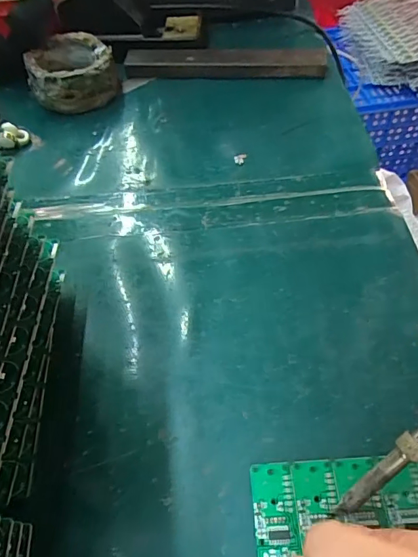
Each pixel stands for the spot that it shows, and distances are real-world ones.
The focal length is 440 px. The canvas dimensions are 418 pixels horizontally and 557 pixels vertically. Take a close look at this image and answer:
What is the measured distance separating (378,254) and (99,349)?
0.682ft

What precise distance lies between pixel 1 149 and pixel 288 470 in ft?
1.19

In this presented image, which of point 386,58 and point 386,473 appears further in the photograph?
point 386,58

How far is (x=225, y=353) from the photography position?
10.98 inches

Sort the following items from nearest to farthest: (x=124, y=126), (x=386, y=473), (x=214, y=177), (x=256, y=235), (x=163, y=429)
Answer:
(x=386, y=473) → (x=163, y=429) → (x=256, y=235) → (x=214, y=177) → (x=124, y=126)

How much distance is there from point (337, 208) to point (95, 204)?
0.20 metres

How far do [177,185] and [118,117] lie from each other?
118mm

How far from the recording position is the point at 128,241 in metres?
0.33

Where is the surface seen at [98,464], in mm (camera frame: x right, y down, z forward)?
(-62, 104, 241)

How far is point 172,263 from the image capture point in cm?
32.1

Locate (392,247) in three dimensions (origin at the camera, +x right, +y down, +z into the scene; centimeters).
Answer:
(13.4, -2.3, 32.1)

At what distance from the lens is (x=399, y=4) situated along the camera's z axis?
3.397 ft

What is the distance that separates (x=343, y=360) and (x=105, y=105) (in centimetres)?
33.1

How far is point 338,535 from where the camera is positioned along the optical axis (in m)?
0.16

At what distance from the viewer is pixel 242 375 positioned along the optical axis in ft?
0.88

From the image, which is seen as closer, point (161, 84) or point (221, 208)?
point (221, 208)

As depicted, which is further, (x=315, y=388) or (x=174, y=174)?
(x=174, y=174)

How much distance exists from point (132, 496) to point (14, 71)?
42.9 cm

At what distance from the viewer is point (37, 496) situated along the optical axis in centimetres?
23.1

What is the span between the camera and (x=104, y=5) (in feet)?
1.45

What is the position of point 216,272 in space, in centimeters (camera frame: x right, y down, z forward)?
(0.6, -0.4, 31.5)

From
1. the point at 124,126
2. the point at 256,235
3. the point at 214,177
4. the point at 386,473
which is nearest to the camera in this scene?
the point at 386,473

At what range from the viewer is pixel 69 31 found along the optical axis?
44.6 centimetres
